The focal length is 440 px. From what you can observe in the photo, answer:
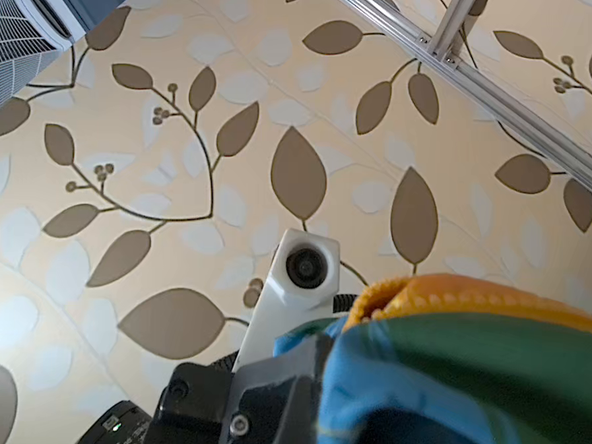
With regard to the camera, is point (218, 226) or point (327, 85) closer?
point (218, 226)

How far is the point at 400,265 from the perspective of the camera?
0.730 meters

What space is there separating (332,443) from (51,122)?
83.9 cm

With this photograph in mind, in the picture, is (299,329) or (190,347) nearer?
(299,329)

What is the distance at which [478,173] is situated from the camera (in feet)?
2.491

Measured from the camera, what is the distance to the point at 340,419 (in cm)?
8.9

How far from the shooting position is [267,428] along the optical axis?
7.56 inches

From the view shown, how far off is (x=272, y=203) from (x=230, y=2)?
0.390m

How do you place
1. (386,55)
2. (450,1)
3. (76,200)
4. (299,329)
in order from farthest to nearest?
(386,55) → (76,200) → (450,1) → (299,329)

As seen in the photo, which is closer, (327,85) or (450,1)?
(450,1)

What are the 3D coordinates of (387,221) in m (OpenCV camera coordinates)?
(0.156, -0.005, 0.744)

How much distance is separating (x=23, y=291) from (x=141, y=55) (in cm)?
41.1

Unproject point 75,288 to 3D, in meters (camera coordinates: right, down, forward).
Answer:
(-0.335, 0.089, 0.728)

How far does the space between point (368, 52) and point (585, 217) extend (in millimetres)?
471

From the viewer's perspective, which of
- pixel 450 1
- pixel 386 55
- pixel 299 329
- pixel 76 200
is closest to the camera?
pixel 299 329

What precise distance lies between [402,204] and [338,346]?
67.2 cm

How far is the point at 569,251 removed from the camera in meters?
0.734

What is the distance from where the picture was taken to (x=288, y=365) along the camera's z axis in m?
0.180

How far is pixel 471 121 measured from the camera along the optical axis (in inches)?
30.66

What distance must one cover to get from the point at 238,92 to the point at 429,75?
0.358m

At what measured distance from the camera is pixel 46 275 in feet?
2.400

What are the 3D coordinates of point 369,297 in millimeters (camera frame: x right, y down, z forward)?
(21, 19, 127)

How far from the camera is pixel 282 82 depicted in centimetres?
79.3
